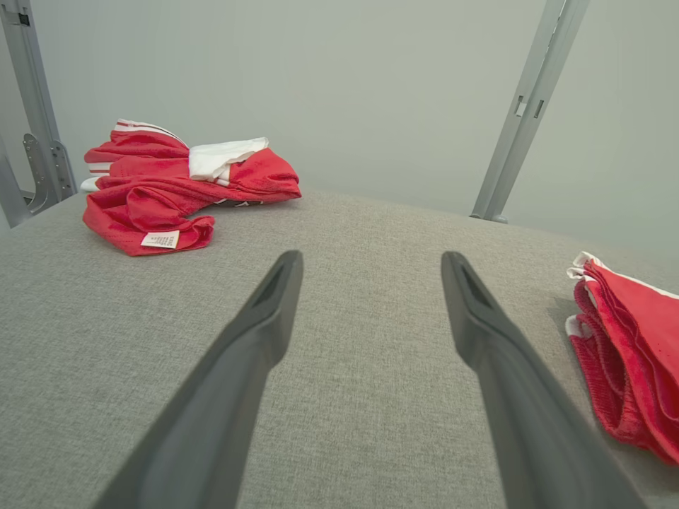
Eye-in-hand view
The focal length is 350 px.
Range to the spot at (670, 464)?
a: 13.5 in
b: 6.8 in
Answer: b
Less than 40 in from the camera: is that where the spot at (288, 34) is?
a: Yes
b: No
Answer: a
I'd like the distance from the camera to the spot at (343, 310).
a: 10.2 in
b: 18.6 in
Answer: a
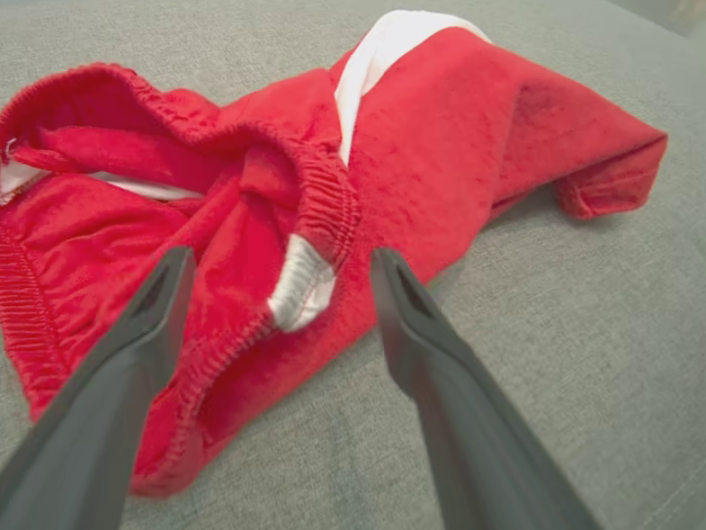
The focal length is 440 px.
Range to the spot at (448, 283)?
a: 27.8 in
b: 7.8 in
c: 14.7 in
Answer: b
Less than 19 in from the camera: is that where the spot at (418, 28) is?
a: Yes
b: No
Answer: a
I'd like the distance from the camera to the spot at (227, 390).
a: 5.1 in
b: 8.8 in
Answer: a
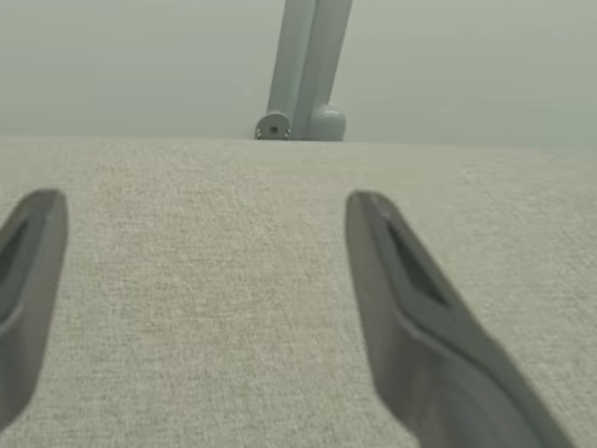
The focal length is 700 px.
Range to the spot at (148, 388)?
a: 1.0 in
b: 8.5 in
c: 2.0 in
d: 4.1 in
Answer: b
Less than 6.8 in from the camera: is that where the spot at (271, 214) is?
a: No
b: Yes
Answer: a
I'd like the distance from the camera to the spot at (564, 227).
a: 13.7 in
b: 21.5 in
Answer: a
